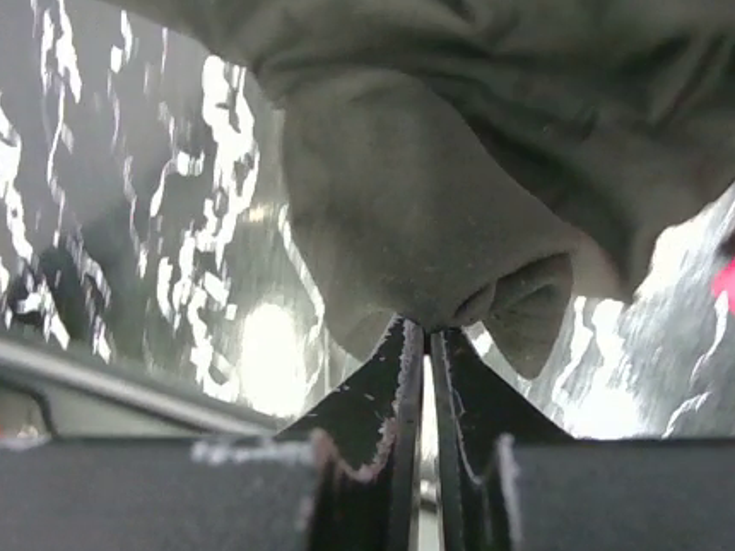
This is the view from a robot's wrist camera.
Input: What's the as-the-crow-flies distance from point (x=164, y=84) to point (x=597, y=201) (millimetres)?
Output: 209 millimetres
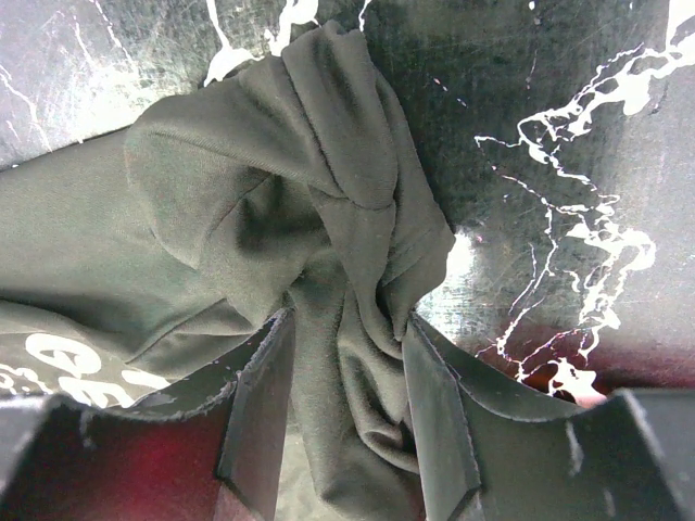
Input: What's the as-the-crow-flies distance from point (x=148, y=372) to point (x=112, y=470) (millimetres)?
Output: 208 millimetres
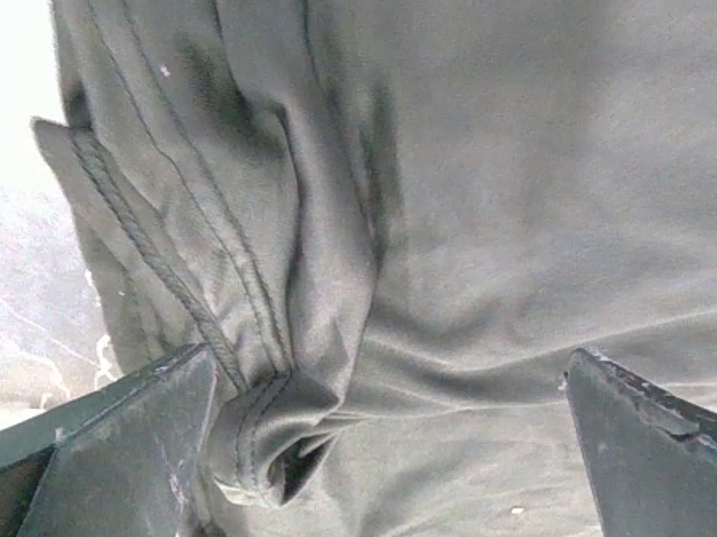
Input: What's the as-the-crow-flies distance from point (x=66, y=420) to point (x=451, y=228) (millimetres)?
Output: 116 millimetres
